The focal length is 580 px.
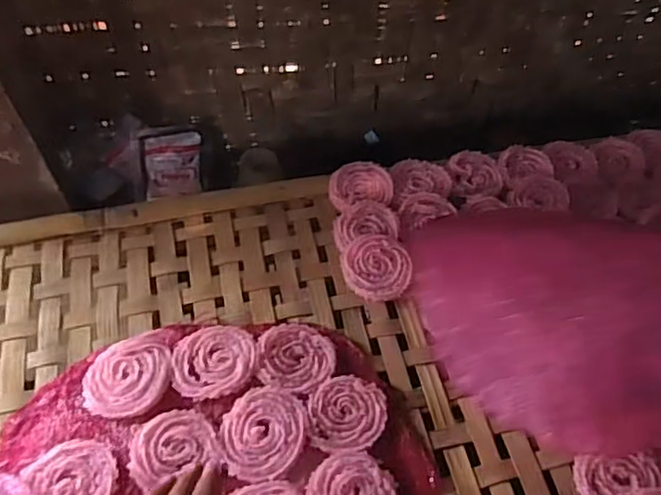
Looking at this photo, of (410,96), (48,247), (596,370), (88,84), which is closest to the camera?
(596,370)

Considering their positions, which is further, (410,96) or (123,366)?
(410,96)

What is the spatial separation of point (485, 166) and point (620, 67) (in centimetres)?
34.9

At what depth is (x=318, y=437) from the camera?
20.26 inches

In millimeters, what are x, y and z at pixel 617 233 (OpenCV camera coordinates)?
(267, -13, 512)

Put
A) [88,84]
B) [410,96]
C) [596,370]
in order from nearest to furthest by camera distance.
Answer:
[596,370]
[88,84]
[410,96]

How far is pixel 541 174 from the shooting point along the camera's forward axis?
27.21 inches

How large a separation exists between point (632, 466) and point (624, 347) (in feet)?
0.379

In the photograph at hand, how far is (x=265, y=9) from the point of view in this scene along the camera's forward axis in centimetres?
70.4

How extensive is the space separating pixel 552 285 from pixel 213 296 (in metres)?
0.338

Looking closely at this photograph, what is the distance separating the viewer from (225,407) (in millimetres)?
535

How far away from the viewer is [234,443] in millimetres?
514

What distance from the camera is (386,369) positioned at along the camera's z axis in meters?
0.569

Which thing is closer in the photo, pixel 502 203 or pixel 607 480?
pixel 607 480

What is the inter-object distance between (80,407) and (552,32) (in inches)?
28.95

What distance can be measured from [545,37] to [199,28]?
1.524 ft

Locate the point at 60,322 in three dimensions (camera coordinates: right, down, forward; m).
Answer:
(-0.260, 0.074, 0.604)

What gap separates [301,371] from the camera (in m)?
0.553

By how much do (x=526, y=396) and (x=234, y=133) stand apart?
554mm

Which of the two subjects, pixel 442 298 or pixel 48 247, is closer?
pixel 442 298

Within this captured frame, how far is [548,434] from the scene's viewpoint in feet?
1.525

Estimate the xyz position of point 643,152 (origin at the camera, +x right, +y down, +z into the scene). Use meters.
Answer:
(0.407, -0.124, 0.713)

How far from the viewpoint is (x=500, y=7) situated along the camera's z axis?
2.448 feet
